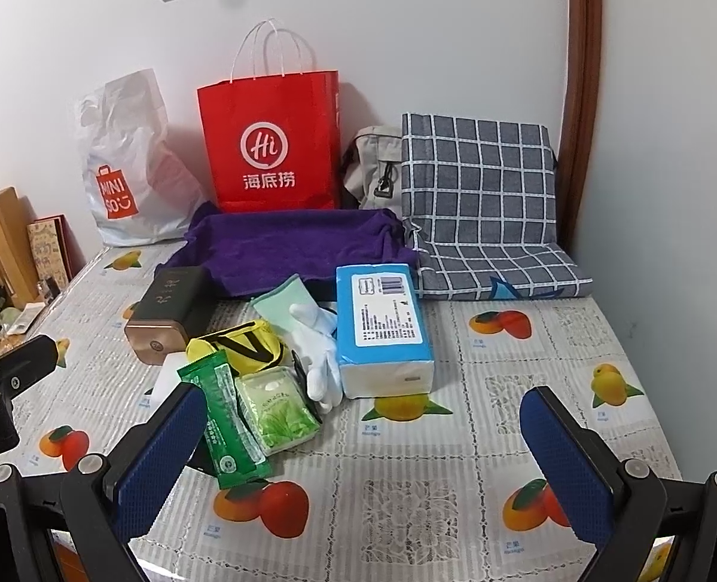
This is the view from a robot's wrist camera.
* **camera range to the purple towel at (297, 242):** 60.5cm
* **larger camera distance the checked cushion at (482, 198) or the blue tissue pack at (384, 326):** the checked cushion
* **the red paper bag at (270, 144) z distance from camera:** 57.7cm
